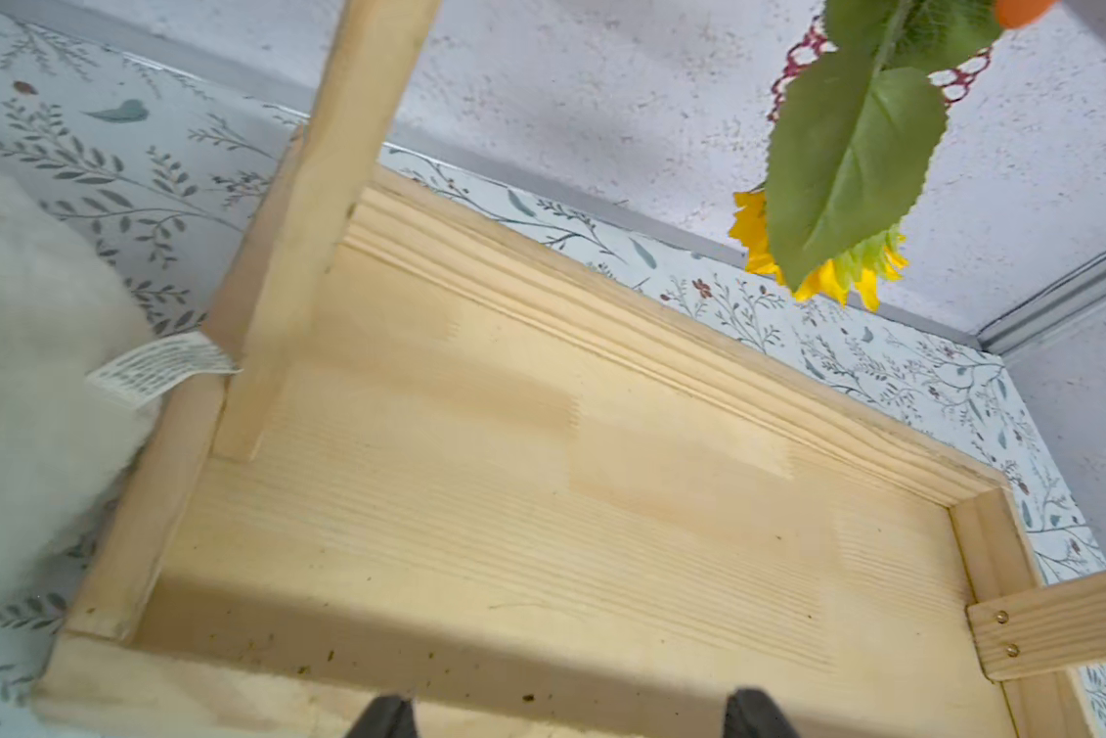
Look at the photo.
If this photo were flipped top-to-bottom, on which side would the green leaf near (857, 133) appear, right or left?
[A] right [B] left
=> [A] right
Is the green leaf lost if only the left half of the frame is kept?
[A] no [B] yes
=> [B] yes
